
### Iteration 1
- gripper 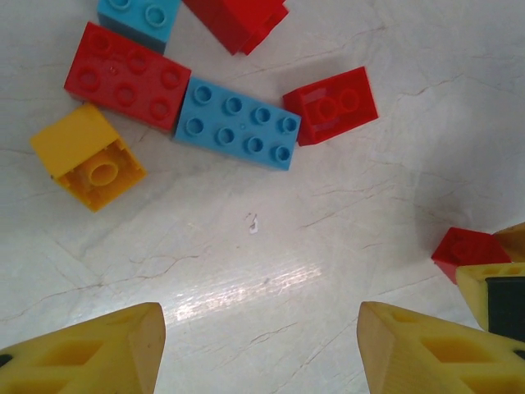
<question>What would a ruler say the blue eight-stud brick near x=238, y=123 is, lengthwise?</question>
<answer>6.3 centimeters.</answer>
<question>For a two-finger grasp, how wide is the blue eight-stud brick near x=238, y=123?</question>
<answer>3.1 centimeters.</answer>
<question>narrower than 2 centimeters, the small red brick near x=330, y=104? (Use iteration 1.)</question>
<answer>No.</answer>
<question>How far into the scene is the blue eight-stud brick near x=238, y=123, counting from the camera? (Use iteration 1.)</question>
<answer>16.5 centimeters.</answer>

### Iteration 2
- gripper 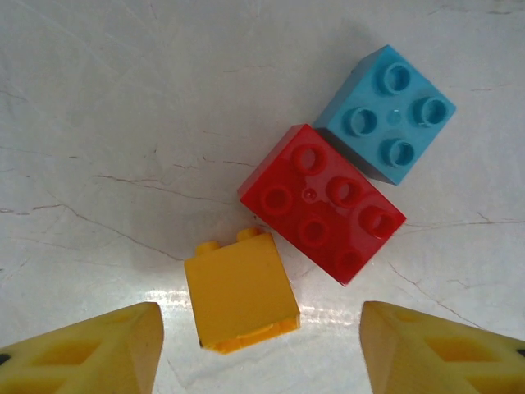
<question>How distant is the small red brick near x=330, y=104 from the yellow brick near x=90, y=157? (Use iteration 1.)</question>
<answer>12.7 centimeters.</answer>
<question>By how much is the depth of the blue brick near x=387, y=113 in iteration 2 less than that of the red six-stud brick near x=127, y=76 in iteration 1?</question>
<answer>4.5 centimeters.</answer>
